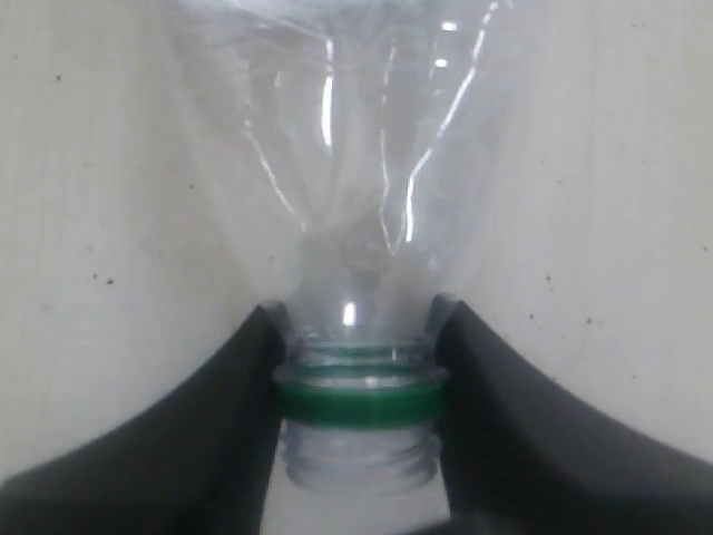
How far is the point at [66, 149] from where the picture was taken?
146 millimeters
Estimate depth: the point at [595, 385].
135 millimeters
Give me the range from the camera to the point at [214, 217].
143 millimeters
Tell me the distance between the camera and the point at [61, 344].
141 millimeters
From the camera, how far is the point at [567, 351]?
136 millimeters
